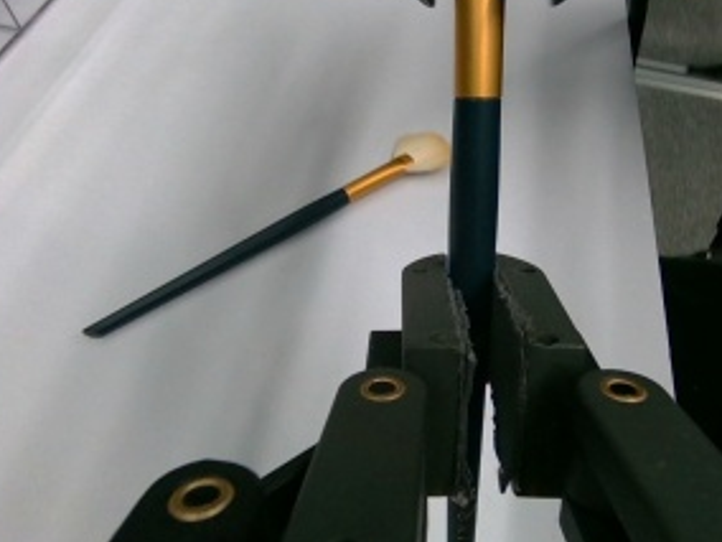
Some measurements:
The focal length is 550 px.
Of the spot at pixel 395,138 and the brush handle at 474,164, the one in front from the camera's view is the brush handle at 474,164.
